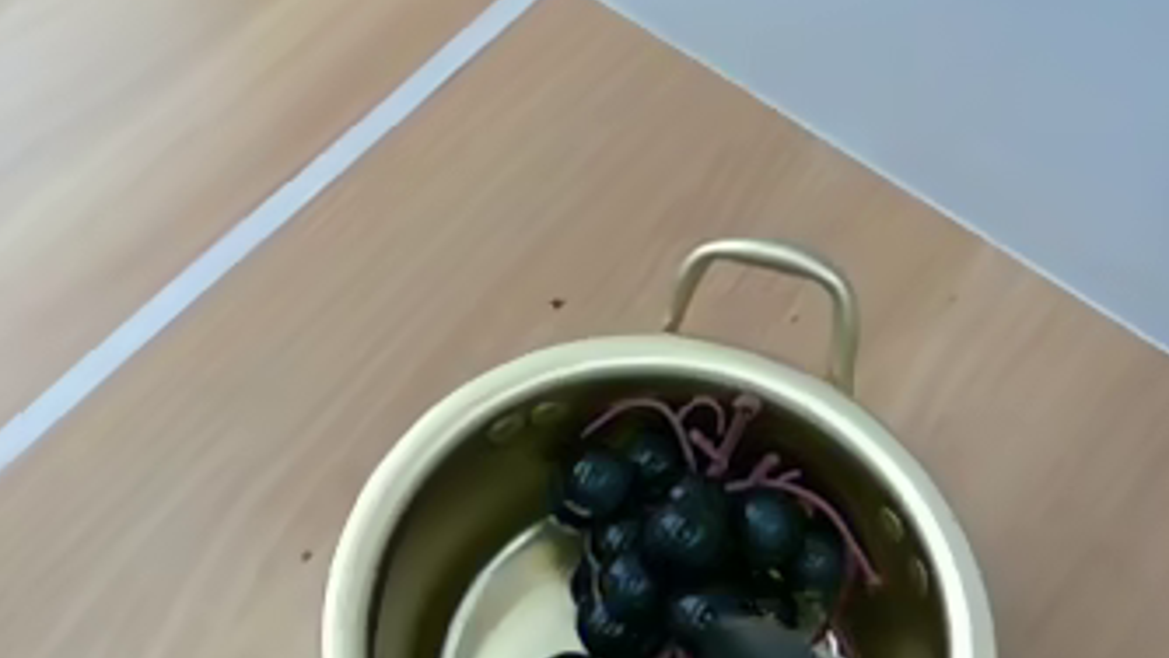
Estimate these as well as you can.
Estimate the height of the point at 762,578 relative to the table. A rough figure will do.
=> roughly 52 mm
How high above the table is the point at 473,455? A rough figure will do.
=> roughly 57 mm
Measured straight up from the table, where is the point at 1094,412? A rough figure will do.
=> roughly 0 mm
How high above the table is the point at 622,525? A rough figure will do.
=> roughly 49 mm
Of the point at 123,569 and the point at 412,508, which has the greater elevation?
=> the point at 412,508
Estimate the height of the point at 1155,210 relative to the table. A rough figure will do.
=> roughly 55 mm
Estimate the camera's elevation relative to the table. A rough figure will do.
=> roughly 403 mm
